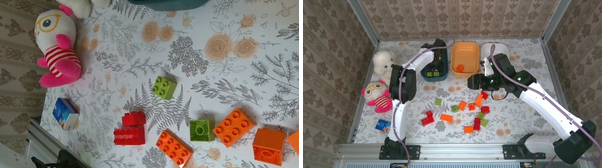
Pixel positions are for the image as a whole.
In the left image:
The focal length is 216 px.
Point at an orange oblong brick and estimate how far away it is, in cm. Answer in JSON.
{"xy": [174, 147], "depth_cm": 34.9}
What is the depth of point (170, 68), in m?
0.382
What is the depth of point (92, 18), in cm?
53.4
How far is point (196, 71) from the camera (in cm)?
34.9
